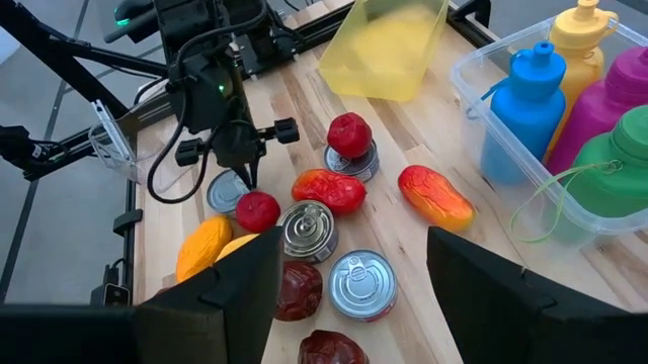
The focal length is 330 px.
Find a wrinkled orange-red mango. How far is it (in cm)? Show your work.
Location: (430, 193)
Endpoints: (405, 168), (465, 228)
Apparent span = sqrt((465 - 405)^2 + (228 - 168)^2) = 85 px
Actual span: about 11.3 cm
Depth = focal length * actual span / apparent span = 330 * 11.3 / 85 = 43.9 cm
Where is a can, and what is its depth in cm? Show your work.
Location: (362, 286)
Endpoints: (362, 250), (362, 321)
Apparent span = 321 - 250 = 71 px
Actual span: about 8.7 cm
Depth = focal length * actual span / apparent span = 330 * 8.7 / 71 = 40.4 cm
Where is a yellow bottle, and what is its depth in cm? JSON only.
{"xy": [579, 29], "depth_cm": 33.5}
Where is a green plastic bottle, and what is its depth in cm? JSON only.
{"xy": [611, 192], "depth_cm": 29.5}
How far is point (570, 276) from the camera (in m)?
0.381
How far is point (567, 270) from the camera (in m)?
0.386
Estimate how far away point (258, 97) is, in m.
0.717
